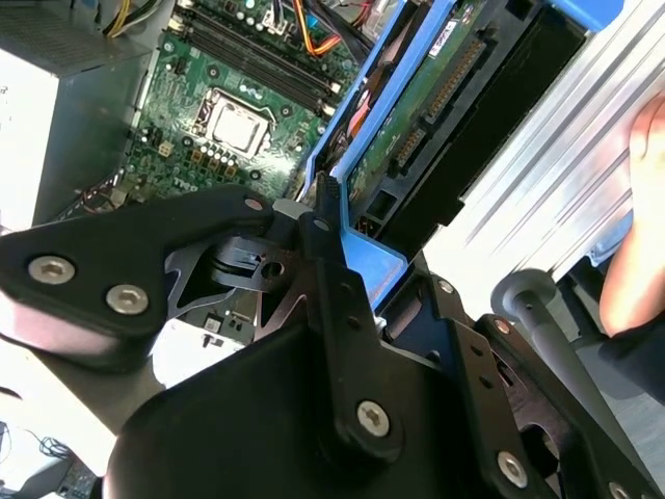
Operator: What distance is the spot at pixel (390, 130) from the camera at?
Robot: 13.5cm
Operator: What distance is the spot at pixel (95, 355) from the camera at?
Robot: 6.3cm
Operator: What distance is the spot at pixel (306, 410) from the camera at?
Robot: 6.7cm
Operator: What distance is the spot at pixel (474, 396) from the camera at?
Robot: 7.9cm
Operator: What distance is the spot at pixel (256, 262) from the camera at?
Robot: 10.6cm
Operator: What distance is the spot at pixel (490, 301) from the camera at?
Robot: 53.4cm
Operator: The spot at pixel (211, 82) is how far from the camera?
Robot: 38.4cm
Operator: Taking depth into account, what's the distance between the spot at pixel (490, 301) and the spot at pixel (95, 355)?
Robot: 53.3cm
